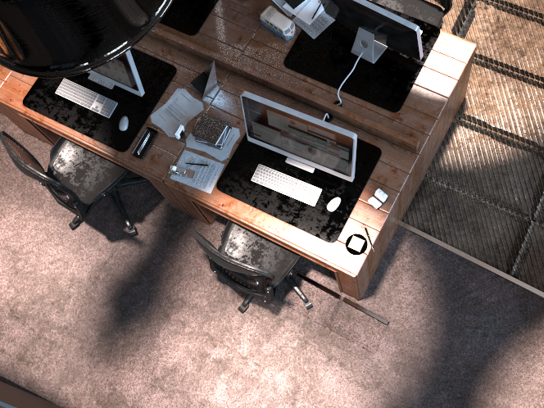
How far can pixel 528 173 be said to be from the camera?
507 centimetres

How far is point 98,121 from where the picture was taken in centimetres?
485

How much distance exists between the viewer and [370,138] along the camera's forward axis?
454 cm

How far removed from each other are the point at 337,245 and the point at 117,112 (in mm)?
1715

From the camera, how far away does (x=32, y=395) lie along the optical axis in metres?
4.94

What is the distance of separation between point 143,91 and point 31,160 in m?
0.84

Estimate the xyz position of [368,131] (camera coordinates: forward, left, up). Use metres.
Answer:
(4.55, -0.61, 0.46)

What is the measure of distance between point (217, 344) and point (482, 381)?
178 centimetres

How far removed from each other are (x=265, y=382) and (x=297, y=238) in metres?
1.11

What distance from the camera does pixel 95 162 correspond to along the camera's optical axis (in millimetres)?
5081

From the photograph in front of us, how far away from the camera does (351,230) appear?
4.36 m

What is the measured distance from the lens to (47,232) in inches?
215

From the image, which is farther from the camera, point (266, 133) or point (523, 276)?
point (523, 276)

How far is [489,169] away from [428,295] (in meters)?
1.03

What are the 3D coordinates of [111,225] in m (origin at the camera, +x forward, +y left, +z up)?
(5.40, 1.16, -0.16)

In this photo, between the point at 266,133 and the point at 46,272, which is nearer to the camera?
the point at 266,133

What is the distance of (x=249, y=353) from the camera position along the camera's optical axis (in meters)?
4.95

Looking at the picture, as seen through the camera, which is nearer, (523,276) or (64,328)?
(523,276)

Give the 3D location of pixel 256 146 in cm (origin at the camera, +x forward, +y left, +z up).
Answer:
(463, 9, 37)

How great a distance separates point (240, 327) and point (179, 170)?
1193 mm

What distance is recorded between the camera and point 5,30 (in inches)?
51.1

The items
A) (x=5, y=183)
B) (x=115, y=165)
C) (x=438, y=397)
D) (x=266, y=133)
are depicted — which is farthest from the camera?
(x=5, y=183)

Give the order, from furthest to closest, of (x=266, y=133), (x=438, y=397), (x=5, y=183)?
(x=5, y=183) → (x=438, y=397) → (x=266, y=133)
